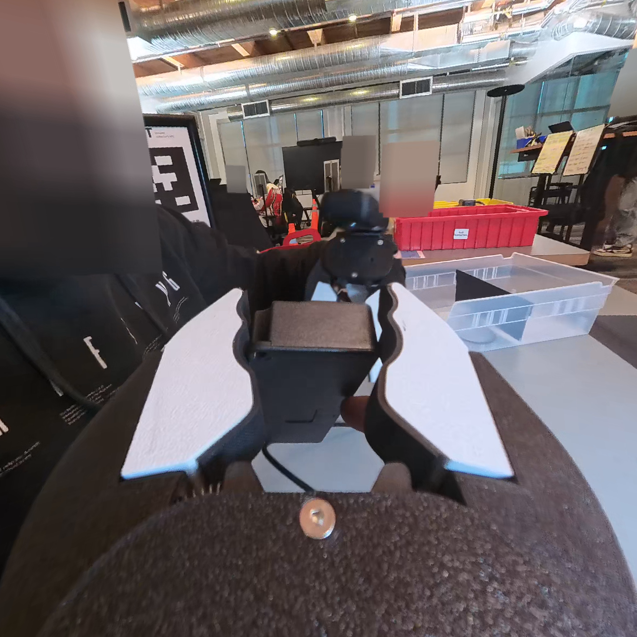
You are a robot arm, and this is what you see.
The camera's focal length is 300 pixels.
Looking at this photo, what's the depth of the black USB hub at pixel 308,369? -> approx. 113 millimeters
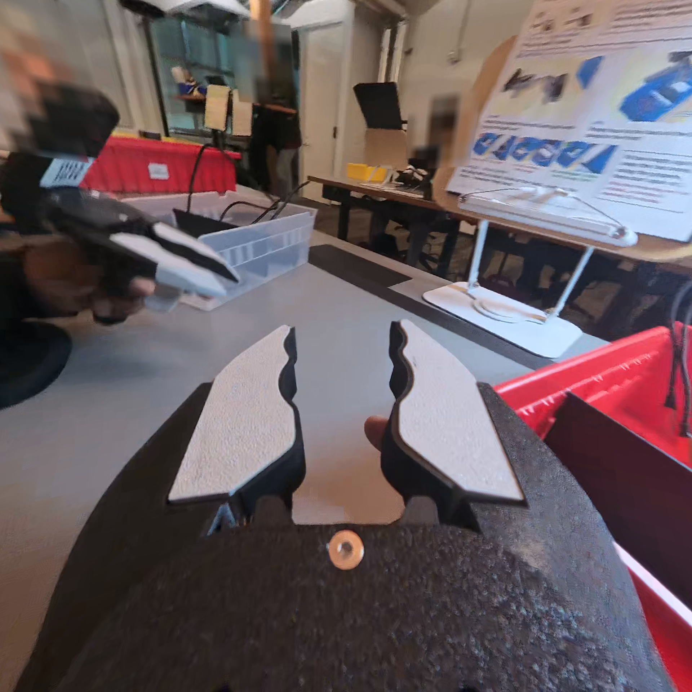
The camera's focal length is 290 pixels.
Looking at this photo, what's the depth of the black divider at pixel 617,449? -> approx. 184 millimeters
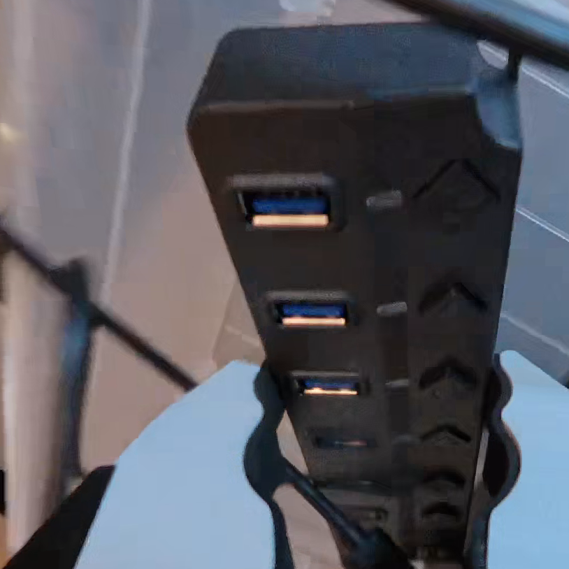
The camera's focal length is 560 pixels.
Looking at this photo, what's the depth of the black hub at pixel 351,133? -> approx. 84 millimeters
